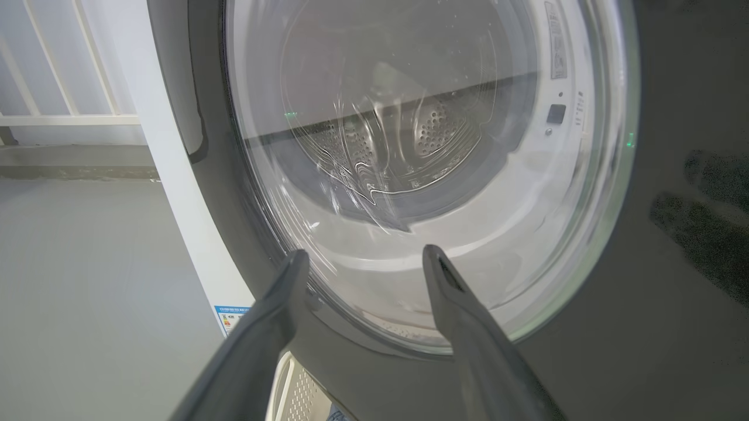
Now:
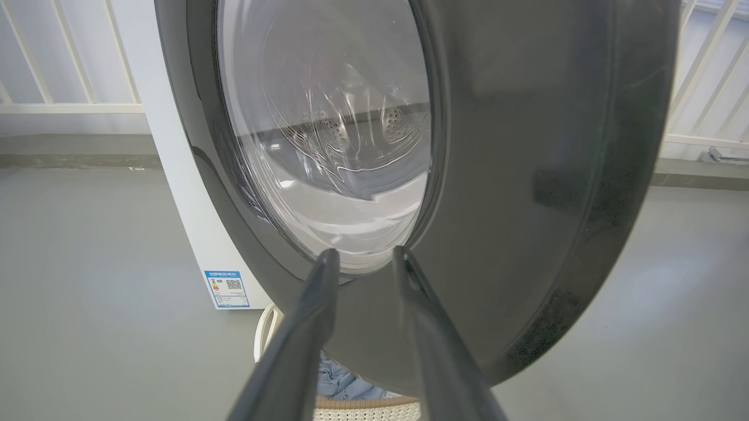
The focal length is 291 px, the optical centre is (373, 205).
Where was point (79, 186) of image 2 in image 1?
[101, 198]
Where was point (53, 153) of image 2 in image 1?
[77, 164]
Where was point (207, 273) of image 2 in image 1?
[217, 308]
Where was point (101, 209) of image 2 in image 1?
[119, 224]
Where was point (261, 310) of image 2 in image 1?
hidden
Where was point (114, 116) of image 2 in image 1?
[138, 128]
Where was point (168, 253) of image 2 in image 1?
[182, 274]
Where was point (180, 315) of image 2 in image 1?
[189, 349]
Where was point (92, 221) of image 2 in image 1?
[109, 237]
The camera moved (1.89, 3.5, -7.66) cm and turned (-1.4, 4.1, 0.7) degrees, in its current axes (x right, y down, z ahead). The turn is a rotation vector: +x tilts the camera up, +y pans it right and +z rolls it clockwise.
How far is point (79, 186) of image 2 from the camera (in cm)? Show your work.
In image 1: (101, 198)
Lens distortion: too large to triangulate
Depth ≈ 102.1 cm
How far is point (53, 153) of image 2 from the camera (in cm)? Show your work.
In image 1: (77, 164)
Lens distortion: too large to triangulate
Depth ≈ 108.1 cm
